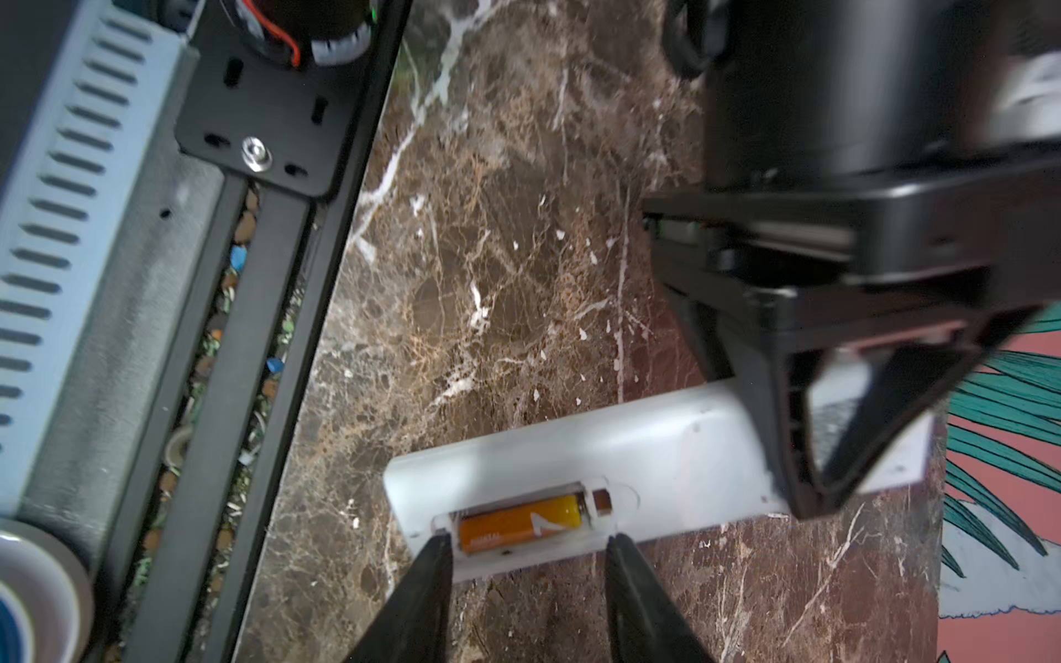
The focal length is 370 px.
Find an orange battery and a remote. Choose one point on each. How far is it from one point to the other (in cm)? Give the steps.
Orange battery: at (520, 525), depth ≈ 12.7 cm
Remote: at (631, 453), depth ≈ 11.9 cm
Difference in the image plane ≈ 4.4 cm
Depth difference = 12.7 - 11.9 = 0.8 cm
Distance = √(difference in the image plane² + depth difference²) = √(4.4² + 0.8²) = 4.5 cm
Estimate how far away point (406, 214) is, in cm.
22.8
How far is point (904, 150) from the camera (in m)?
0.069
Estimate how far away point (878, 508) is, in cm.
40.5
